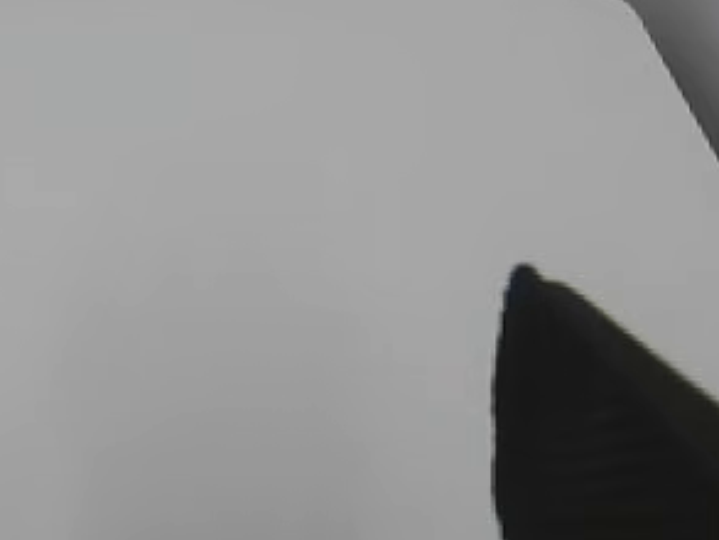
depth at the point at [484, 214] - 0.521 m
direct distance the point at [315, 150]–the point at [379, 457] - 0.156 m
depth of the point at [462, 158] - 0.543 m
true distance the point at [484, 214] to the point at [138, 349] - 0.161 m
